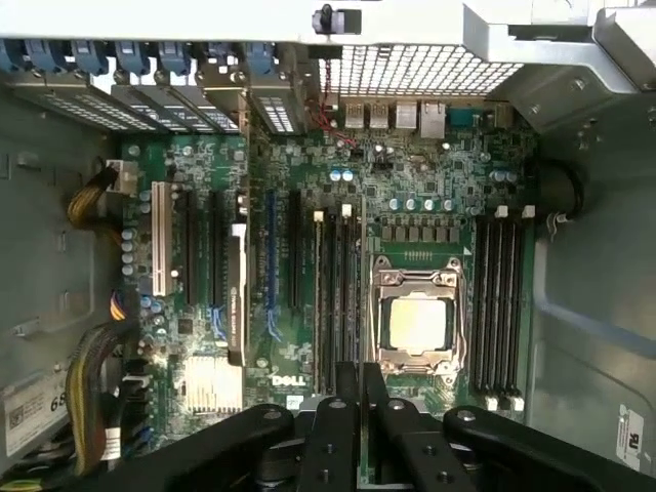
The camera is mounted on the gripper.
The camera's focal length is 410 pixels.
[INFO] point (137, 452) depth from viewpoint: 31.6 centimeters
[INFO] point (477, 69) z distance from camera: 21.9 centimeters
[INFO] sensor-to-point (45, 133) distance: 23.8 centimeters
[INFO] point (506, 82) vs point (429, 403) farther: point (429, 403)
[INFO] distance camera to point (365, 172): 31.0 centimeters
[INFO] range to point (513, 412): 32.1 centimeters
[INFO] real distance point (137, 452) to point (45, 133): 24.3 centimeters
